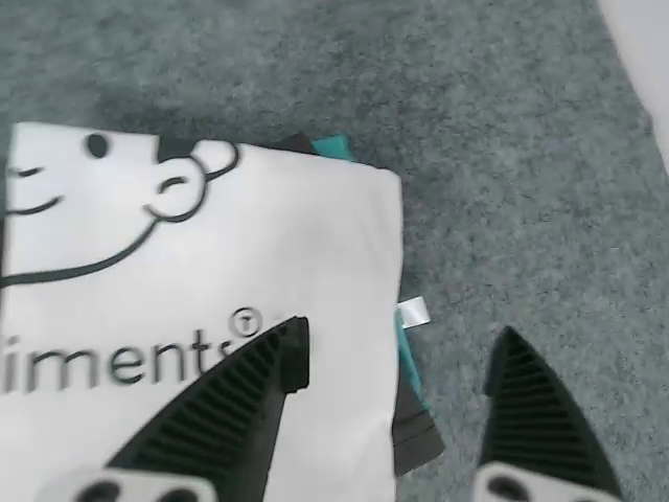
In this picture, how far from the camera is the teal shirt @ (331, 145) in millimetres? Around 235 mm.
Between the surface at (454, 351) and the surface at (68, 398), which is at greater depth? The surface at (454, 351) sits farther back.
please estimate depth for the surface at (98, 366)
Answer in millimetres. I'd say 168 mm.
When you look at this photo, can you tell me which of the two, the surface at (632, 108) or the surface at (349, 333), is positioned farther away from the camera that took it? I'd go with the surface at (632, 108).
